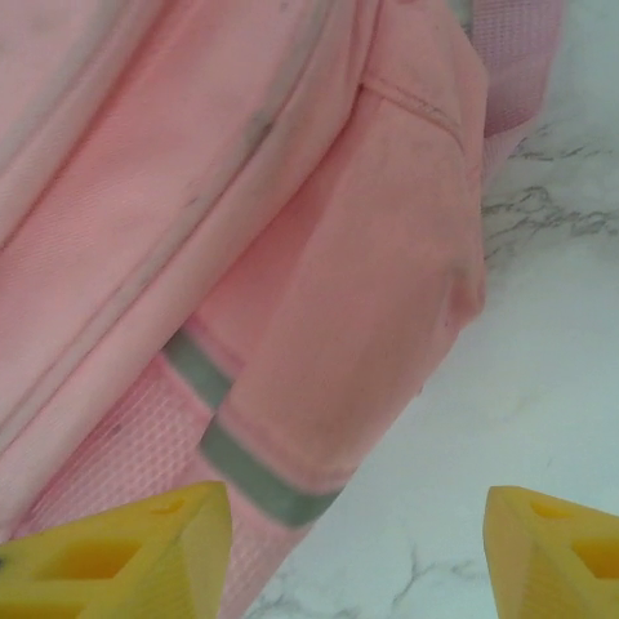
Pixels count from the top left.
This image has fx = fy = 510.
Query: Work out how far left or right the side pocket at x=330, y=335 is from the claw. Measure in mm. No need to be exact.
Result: Left by 7 mm
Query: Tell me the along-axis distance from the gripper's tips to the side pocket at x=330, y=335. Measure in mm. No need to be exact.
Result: ~32 mm
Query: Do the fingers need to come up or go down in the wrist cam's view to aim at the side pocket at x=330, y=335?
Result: Up
